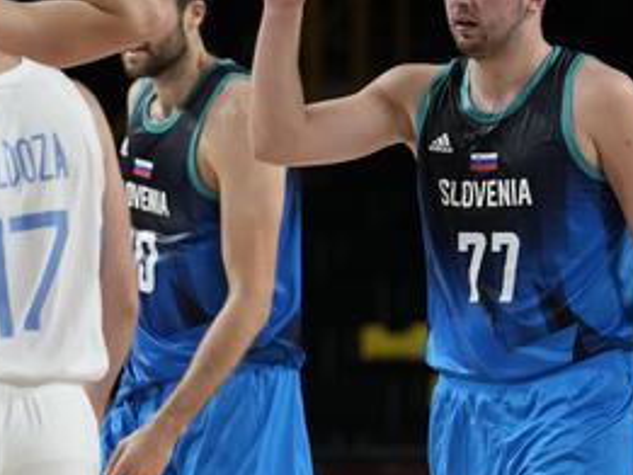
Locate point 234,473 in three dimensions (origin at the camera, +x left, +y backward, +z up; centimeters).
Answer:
(23, -1545, -66)

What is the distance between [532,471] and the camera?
13557mm

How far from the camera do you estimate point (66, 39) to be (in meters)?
13.3

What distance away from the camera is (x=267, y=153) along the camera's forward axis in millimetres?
14424

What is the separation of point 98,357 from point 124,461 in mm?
2099

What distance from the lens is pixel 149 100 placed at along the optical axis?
16084mm

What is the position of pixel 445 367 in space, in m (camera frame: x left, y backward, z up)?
(-0.33, -14.09, -0.33)

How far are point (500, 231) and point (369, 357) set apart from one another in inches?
883

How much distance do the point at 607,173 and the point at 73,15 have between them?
1.46 meters

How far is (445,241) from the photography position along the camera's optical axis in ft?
46.2

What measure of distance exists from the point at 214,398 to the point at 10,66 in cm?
371

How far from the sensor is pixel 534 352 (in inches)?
543

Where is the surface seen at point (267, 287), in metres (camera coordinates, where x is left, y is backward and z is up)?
(0.13, -14.88, -0.13)

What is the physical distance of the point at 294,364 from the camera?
15.9m

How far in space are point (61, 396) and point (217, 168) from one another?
12.3 feet

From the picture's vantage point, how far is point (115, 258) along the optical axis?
1301 cm

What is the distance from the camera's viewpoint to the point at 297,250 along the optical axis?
16192 millimetres

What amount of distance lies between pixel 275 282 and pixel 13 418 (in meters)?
4.08
